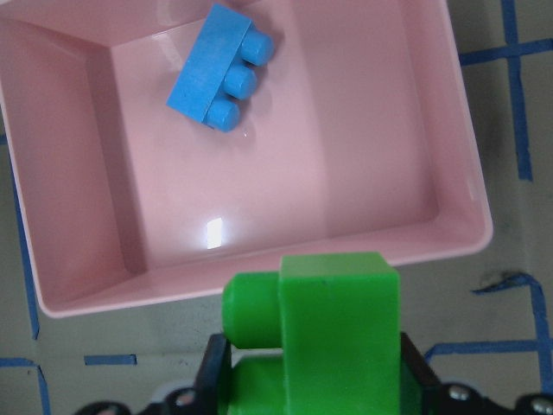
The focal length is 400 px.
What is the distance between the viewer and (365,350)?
0.128 metres

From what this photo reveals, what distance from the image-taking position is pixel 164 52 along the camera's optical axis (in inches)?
13.61

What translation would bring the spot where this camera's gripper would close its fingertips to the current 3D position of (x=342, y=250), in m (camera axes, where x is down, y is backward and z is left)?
(-0.025, -0.149, -0.038)

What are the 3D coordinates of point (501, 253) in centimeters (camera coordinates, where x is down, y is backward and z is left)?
(3.5, -30.4, -16.9)

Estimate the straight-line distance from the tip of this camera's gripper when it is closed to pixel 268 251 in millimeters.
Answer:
180

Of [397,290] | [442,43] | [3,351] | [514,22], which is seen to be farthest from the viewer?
[3,351]

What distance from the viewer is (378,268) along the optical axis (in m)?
0.132

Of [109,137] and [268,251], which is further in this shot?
[109,137]

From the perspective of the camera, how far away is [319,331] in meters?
0.128

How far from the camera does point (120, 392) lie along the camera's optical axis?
0.381 m

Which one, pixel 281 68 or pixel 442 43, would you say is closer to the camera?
pixel 442 43

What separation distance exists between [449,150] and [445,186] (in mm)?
32

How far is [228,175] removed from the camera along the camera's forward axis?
0.341 metres

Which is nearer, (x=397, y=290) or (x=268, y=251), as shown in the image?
(x=397, y=290)

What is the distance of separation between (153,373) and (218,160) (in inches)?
8.16

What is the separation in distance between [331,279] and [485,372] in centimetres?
25.6

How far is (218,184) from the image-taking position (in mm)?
343

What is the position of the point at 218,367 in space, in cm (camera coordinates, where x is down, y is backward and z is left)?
(5.0, -12.6, 1.9)

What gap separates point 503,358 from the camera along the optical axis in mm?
308

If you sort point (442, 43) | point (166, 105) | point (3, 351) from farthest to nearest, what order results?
1. point (3, 351)
2. point (166, 105)
3. point (442, 43)

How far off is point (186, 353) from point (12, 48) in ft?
0.909

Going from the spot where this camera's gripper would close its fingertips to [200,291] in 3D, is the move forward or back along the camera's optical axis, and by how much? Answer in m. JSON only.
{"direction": "forward", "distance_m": 0.097}

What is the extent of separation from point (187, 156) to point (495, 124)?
0.245 meters

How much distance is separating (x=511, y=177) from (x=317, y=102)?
0.516ft

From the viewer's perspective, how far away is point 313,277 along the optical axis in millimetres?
128

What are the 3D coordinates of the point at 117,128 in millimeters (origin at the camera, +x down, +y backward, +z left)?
(-71, -358, 144)

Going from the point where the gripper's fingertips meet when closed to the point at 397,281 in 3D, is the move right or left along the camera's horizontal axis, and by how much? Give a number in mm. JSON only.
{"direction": "right", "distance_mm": 26}
